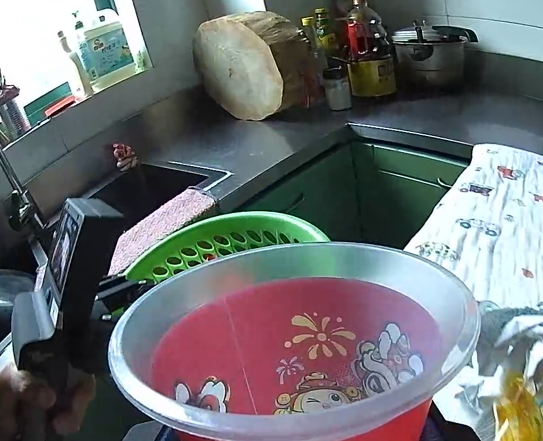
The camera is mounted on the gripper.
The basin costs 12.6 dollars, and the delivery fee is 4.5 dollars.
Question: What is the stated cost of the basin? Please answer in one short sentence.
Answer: The basin costs 12.6 dollars.

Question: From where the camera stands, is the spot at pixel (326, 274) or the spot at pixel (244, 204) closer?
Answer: spot at pixel (326, 274)

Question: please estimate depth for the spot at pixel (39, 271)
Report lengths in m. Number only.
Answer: 0.569

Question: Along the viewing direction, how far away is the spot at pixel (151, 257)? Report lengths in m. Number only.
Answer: 0.442

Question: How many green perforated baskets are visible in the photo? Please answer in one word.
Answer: One

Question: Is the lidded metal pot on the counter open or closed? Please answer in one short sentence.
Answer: The metal pot is closed.

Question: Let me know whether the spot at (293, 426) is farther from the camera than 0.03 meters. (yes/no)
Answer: Yes.

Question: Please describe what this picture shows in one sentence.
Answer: The picture shows a kitchen with dark countertops and green cabinets, where a red basin with cartoon decorations and a pale rim stands in front of a green perforated basket, with a hand holding a dark device at the left.

